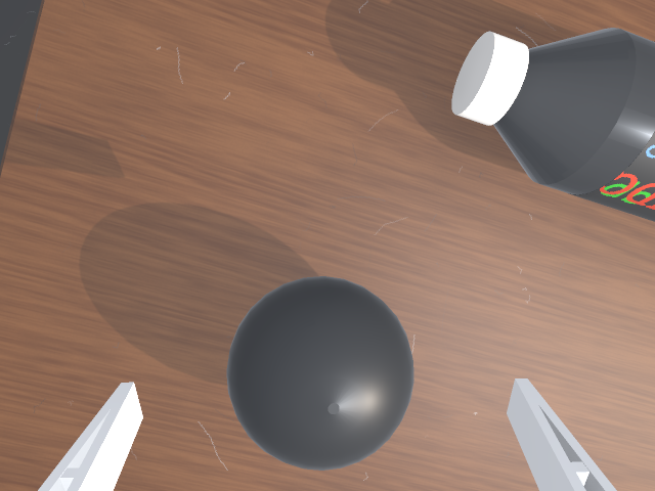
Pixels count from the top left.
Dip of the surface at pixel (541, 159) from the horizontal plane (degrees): 76
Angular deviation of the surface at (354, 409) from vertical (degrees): 80
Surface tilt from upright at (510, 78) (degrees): 80
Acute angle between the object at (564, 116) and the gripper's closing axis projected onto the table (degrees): 17
